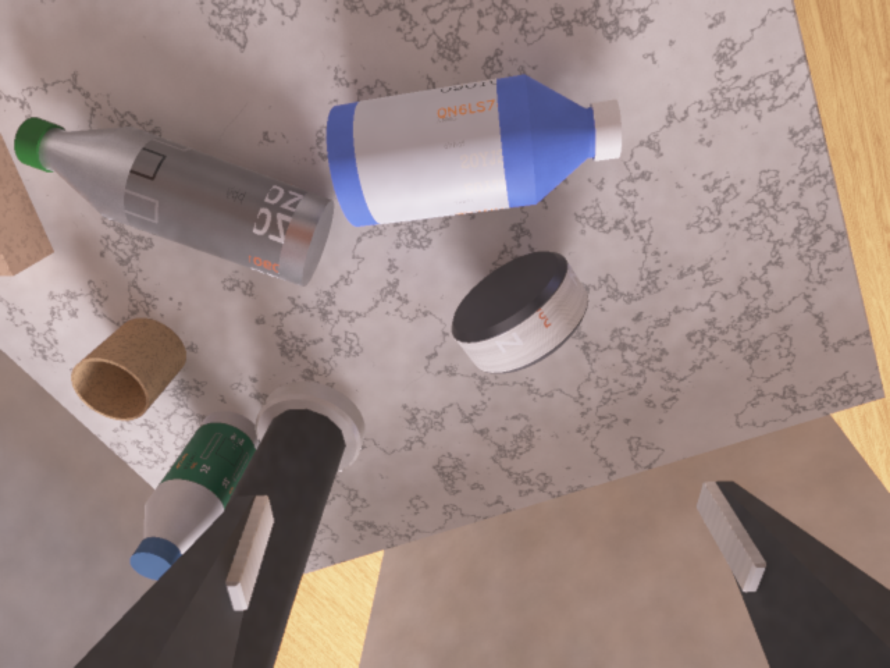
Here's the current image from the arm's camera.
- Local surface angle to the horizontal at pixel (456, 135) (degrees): 26
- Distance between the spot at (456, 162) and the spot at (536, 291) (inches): 3.4
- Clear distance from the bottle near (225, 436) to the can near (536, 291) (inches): 8.7
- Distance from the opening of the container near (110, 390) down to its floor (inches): 2.1
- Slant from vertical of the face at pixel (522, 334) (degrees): 82
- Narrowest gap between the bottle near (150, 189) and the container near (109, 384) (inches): 3.8
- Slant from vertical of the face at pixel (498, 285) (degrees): 0
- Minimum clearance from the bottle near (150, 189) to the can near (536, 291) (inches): 3.8
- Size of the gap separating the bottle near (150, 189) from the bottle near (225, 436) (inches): 6.6
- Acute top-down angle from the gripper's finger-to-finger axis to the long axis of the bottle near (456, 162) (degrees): 9
